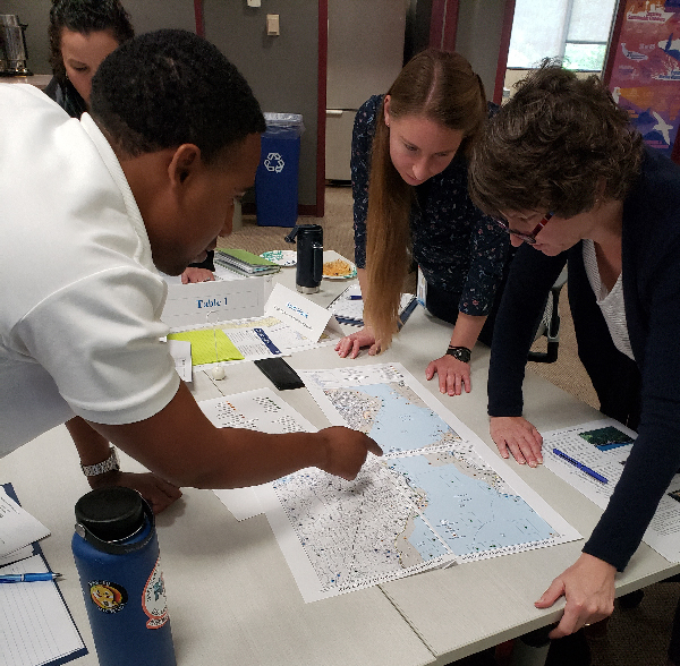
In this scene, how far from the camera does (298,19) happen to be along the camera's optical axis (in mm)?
4000

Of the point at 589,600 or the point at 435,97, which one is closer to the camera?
the point at 589,600

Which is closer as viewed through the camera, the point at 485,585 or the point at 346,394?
the point at 485,585

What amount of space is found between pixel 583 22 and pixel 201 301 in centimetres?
530

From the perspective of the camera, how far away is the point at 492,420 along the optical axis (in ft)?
3.57

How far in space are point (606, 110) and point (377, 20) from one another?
4901mm

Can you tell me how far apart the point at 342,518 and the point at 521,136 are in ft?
1.98

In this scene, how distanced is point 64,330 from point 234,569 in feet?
1.37

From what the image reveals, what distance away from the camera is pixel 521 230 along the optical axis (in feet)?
2.96

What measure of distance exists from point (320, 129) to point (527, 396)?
3638 millimetres

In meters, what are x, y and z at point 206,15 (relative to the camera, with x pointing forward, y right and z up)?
(3.95, -0.93, 2.22)

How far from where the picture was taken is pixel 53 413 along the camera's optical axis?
672 millimetres

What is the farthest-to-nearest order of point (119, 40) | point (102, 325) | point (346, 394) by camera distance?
point (119, 40), point (346, 394), point (102, 325)

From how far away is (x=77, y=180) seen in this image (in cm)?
51

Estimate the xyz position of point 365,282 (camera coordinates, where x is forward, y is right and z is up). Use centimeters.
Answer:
(154, 7, 14)

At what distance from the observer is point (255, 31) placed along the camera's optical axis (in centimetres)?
401

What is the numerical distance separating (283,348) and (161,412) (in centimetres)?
79

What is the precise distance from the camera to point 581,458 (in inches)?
39.5

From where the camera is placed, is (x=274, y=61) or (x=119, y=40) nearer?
(x=119, y=40)

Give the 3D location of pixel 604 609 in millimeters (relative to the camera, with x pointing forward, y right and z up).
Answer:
(735, 345, -361)

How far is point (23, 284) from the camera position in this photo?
1.56 feet

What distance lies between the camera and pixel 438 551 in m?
0.78

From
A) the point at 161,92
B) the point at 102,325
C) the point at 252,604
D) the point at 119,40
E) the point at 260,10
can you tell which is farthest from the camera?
the point at 260,10
